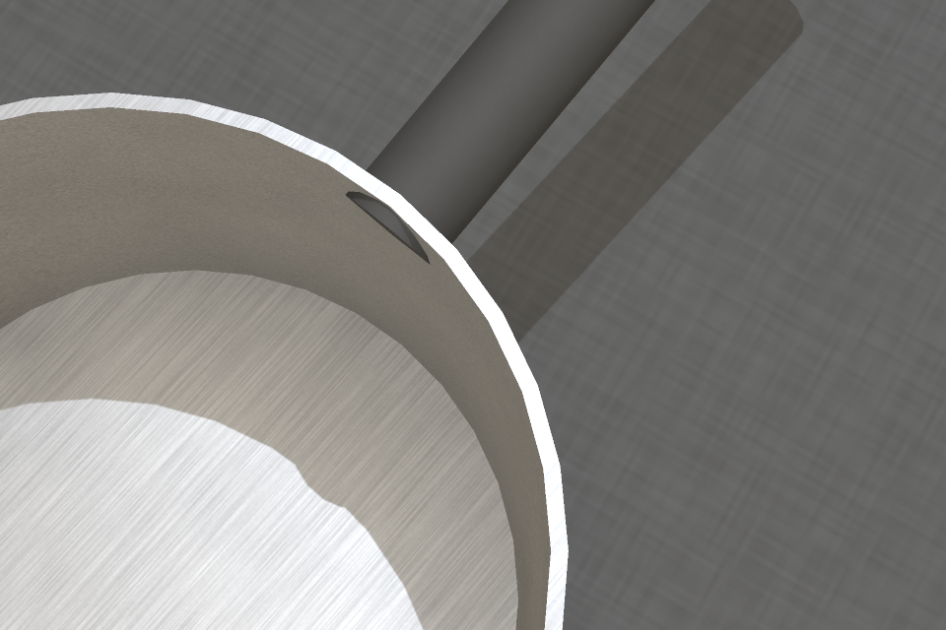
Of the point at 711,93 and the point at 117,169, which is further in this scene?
the point at 711,93

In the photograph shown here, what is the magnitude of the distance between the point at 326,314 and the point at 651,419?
8.3 centimetres

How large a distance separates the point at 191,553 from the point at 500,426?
87mm

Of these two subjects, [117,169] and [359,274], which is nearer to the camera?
[117,169]

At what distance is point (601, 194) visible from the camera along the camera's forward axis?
371 mm

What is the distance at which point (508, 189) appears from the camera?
0.372 metres

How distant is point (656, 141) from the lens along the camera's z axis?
37.6cm

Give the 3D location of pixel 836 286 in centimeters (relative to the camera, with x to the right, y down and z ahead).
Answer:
(9.0, -0.7, 36.5)

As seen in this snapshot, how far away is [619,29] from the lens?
277 millimetres

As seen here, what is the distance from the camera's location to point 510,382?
0.267m

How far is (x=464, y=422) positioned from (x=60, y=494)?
97 mm

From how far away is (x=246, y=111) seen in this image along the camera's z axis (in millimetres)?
377

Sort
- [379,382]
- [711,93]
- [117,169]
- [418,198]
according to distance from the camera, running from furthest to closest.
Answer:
[711,93], [379,382], [117,169], [418,198]

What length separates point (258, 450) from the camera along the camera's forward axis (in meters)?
0.349

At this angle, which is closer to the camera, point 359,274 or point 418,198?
point 418,198

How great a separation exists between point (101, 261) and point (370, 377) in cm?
6.9

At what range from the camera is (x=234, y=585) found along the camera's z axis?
34.0 cm

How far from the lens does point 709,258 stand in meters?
0.367

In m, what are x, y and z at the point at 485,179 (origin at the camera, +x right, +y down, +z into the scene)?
(0.002, -0.025, 0.274)

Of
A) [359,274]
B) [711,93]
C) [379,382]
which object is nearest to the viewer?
[359,274]

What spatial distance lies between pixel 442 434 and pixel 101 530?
8.3cm

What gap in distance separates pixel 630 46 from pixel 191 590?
17.7cm

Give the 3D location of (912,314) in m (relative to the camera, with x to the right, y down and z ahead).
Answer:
(0.109, 0.000, 0.363)
